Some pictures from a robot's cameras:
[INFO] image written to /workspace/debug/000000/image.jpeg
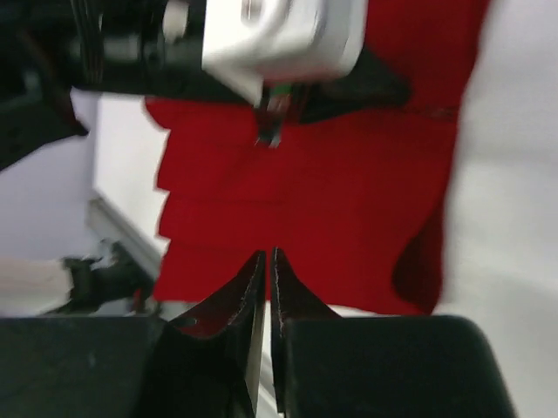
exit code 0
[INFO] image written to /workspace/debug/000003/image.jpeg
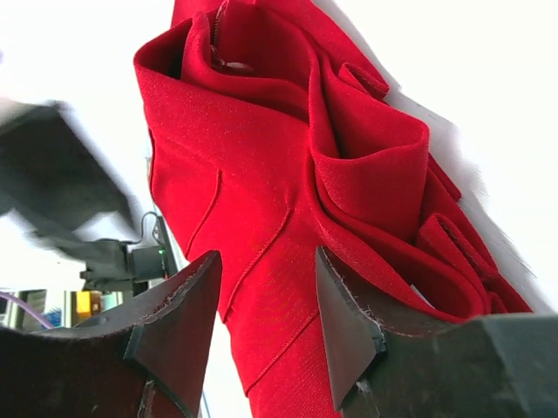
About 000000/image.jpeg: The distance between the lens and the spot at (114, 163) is 0.699 m.
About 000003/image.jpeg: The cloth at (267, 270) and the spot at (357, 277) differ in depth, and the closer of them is the spot at (357, 277).
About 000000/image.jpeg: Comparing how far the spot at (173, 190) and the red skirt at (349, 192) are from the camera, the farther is the spot at (173, 190).
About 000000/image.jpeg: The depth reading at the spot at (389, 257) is 0.257 m.
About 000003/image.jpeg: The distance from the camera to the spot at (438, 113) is 0.110 m.
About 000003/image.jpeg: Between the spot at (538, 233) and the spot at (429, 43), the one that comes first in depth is the spot at (538, 233).
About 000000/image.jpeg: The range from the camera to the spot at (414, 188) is 0.247 m.
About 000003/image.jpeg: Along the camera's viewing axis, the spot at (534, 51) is 0.086 m out.
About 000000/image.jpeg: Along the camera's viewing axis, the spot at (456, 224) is 0.229 m out.
